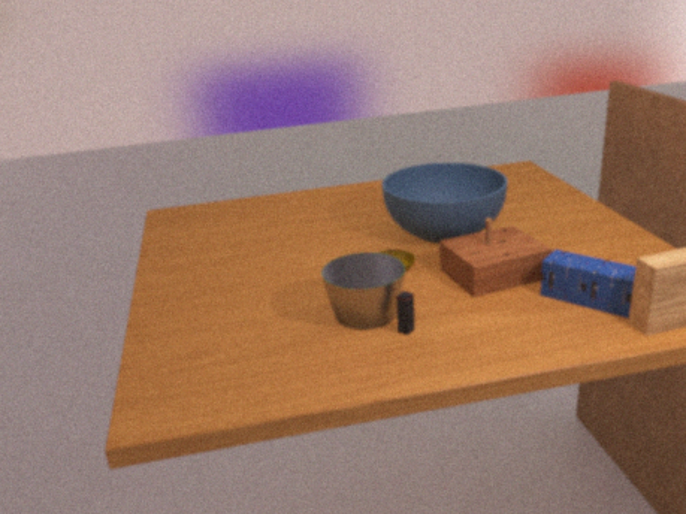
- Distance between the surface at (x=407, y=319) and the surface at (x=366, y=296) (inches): 2.5 in
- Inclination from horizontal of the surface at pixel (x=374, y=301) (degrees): 79 degrees
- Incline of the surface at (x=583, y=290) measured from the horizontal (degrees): 90 degrees
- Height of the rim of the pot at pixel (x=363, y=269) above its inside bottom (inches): 2.8 in
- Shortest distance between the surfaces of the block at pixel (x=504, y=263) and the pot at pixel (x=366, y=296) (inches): 4.2 in
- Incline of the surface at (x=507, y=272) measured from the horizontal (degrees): 90 degrees
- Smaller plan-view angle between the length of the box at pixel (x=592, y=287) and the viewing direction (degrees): 50 degrees
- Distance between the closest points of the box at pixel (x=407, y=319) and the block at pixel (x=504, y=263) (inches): 5.0 in
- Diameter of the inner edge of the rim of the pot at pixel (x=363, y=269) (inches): 4.6 in
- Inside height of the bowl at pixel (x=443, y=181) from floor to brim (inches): 3.9 in
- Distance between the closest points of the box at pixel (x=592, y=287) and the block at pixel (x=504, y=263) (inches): 0.6 in
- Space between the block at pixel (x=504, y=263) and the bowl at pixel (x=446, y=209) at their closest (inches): 1.1 in
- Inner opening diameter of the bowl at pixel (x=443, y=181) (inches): 8.3 in
